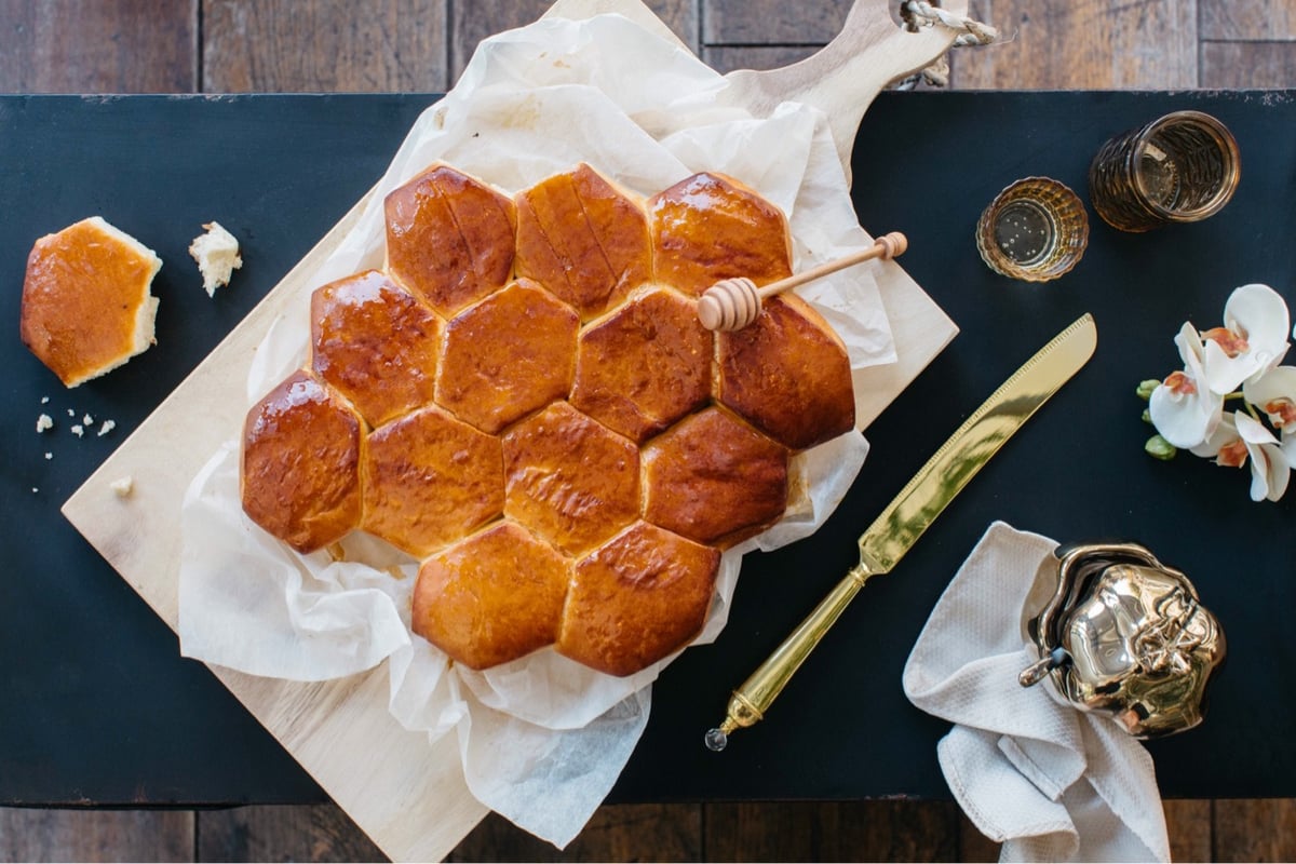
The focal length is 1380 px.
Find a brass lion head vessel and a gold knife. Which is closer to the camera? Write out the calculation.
Brass lion head vessel: pixel (1122, 638), depth ~ 81.0 cm
Gold knife: pixel (915, 512), depth ~ 90.4 cm
Compare the depths: 81.0 < 90.4
Answer: brass lion head vessel
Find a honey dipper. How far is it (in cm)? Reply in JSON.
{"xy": [746, 296], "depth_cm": 77.0}
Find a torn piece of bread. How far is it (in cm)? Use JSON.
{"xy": [89, 299], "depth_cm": 89.3}
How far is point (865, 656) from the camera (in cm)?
91.9
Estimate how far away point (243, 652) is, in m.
0.85
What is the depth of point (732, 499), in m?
0.81
